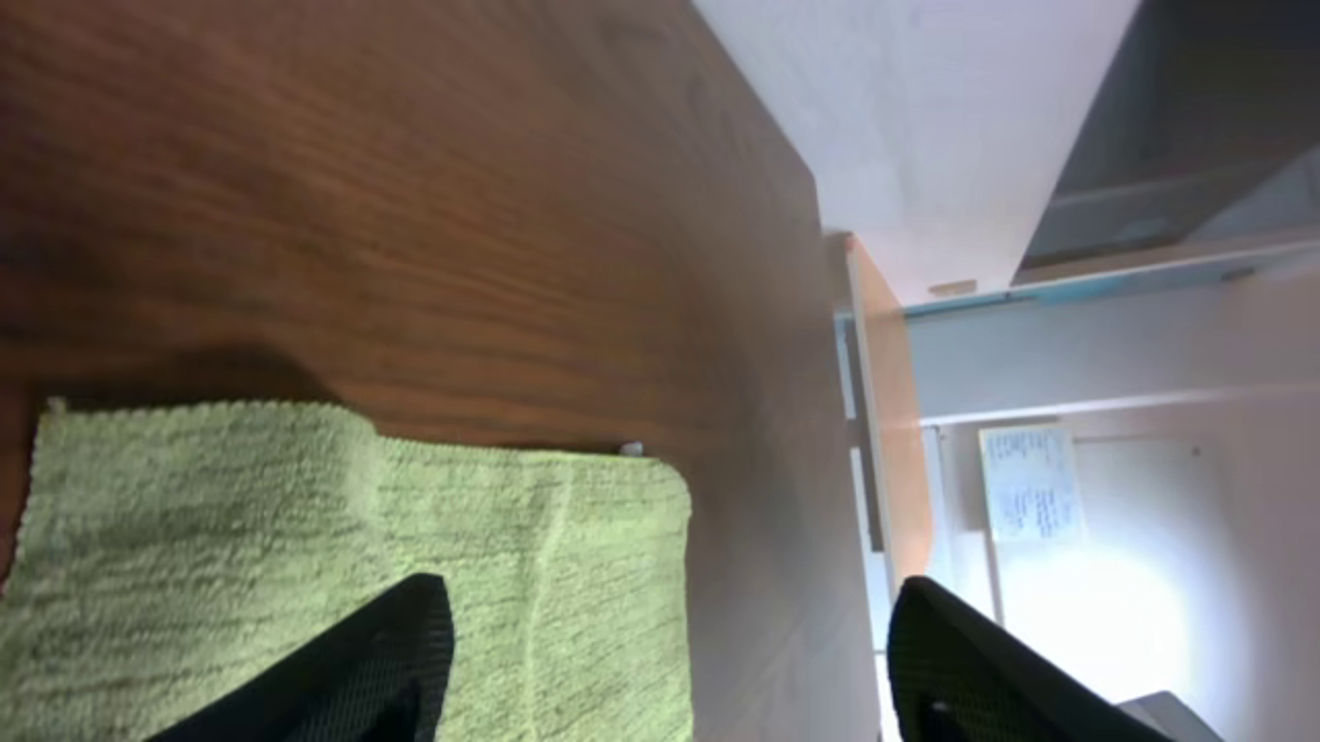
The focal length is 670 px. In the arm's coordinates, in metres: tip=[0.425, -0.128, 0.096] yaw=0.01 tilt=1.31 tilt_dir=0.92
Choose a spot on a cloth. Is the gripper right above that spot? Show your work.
Cloth: pixel (227, 518)
Where the gripper would land: (169, 619)
Gap right in the image ≈ 0.006 m
Gap up in the image ≈ 0.022 m
Image right, in the arm's axes = (cos(yaw), sin(yaw)) = (cos(0.01), sin(0.01)) = (1.000, 0.010)
Image up, in the arm's axes = (-sin(yaw), cos(yaw)) = (-0.010, 1.000)
Move = gap right × image right + gap up × image up = 0.006 × (1.000, 0.010) + 0.022 × (-0.010, 1.000) = (0.006, 0.022) m
Target = tip + move = (0.425, -0.128) + (0.006, 0.022) = (0.431, -0.106) m
Length of the move = √(0.006² + 0.022²) = 0.023 m
Lined up (within 0.02 m)? 0.023 ≥ 0.02, so no
